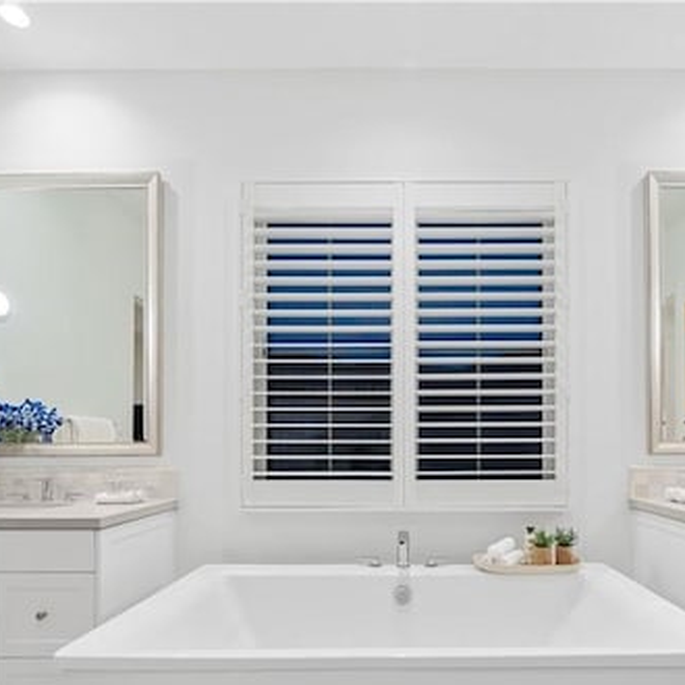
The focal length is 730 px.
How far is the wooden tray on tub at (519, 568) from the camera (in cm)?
265.6
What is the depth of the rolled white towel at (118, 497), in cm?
278.0
